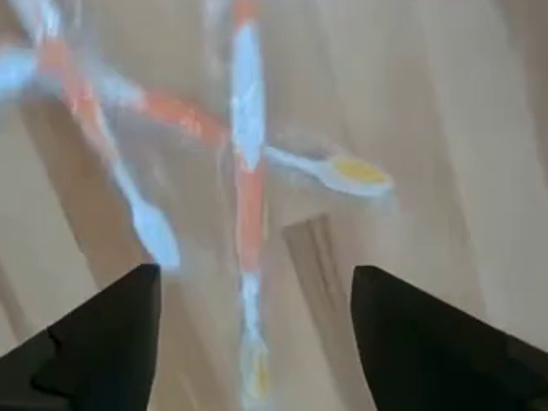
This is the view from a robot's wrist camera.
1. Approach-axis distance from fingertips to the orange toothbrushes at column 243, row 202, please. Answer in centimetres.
Still 13.2 centimetres.
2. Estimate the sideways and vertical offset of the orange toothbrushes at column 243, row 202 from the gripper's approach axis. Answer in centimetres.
It's 0.5 centimetres right and 3.4 centimetres down.
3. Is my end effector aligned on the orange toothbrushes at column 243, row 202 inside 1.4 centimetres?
nope
